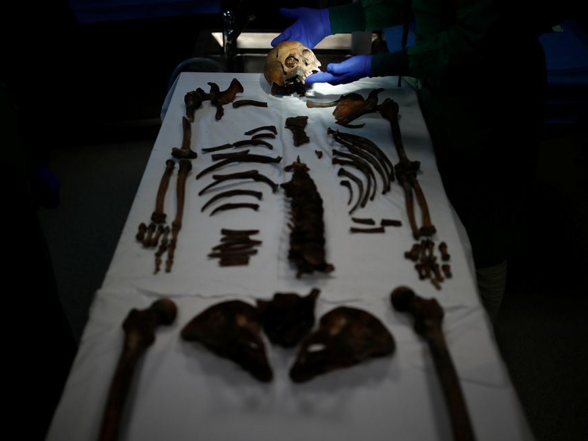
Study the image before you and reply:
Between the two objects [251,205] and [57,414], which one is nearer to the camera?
[57,414]

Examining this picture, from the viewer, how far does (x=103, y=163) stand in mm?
6060

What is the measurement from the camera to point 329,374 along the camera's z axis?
7.17ft

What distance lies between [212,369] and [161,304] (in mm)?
390

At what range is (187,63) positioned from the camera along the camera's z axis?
4.86 meters

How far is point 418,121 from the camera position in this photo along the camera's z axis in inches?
153

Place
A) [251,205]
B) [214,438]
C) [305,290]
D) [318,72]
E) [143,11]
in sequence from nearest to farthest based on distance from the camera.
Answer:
[214,438], [305,290], [251,205], [318,72], [143,11]

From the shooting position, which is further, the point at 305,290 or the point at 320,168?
the point at 320,168

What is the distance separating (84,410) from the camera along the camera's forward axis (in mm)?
2067

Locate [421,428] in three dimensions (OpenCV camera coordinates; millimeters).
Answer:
(489, 798, 2004)

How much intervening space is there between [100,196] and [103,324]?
11.4 feet

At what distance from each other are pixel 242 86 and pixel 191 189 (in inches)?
58.8

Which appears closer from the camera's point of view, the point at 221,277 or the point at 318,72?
the point at 221,277

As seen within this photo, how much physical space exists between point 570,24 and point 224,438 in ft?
15.9

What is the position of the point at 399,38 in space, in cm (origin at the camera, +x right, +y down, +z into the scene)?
(97, -168, 481)

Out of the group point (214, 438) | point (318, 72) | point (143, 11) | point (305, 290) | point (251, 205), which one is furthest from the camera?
point (143, 11)

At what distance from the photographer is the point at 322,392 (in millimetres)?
2110

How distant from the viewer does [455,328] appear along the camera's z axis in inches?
93.2

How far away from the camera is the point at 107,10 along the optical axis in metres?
5.10

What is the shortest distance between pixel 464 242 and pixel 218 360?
151cm

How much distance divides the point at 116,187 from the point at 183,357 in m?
3.89

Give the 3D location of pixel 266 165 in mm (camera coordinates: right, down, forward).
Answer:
(-182, -364, 3478)

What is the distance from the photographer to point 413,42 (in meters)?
4.61
